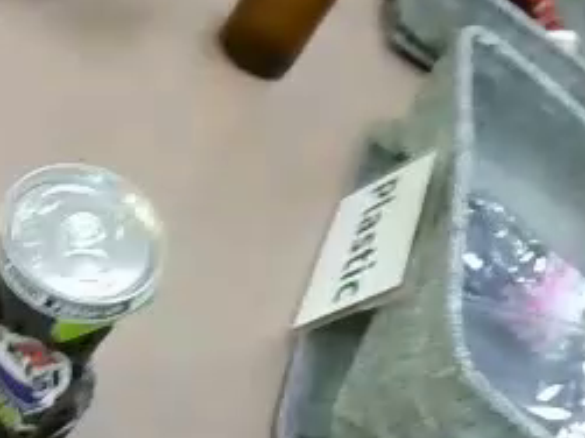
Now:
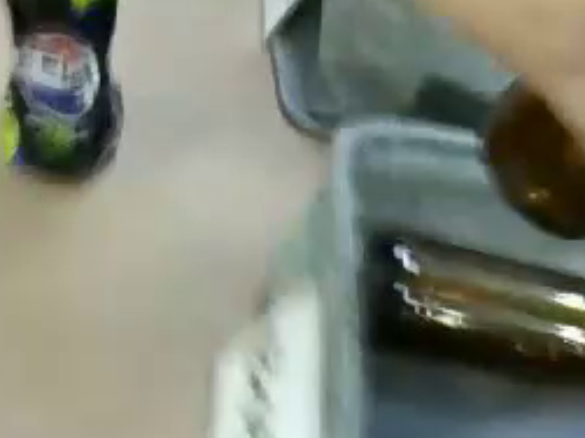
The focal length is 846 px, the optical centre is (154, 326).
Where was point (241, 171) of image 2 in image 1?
out of view
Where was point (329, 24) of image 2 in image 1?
[361, 374]
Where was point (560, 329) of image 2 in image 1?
out of view
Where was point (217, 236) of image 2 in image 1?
out of view
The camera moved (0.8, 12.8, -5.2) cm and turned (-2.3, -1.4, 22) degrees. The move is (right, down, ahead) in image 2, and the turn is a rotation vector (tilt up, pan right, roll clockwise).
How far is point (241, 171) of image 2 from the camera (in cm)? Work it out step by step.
In image 1: out of view, so can't triangulate
Depth by eye: about 42.7 cm
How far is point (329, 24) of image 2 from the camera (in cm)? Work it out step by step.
In image 1: (361, 374)
Lens distortion: too large to triangulate
Depth by eye: about 42.1 cm
